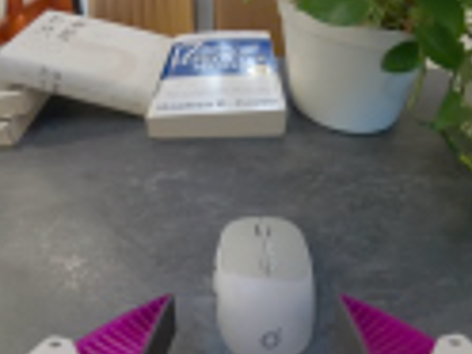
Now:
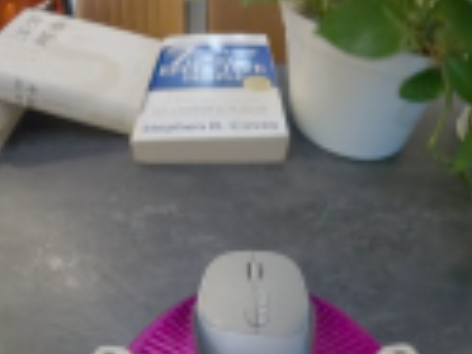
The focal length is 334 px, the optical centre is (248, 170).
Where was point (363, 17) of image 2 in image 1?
out of view
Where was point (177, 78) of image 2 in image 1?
[187, 67]
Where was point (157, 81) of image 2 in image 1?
[169, 71]
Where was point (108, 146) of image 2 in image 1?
[124, 126]
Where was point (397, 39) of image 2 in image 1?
[365, 9]
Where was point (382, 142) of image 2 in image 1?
[374, 117]
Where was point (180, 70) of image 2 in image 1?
[190, 61]
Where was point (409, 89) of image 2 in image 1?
[389, 61]
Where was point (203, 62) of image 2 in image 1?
[211, 55]
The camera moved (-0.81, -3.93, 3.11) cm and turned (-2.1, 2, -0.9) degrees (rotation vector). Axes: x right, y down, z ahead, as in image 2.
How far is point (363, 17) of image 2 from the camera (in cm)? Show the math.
In image 1: out of view, so can't triangulate
Depth by eye ≈ 14.9 cm
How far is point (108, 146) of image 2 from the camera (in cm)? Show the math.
In image 1: (124, 126)
Lens distortion: too large to triangulate
Depth by eye ≈ 31.6 cm
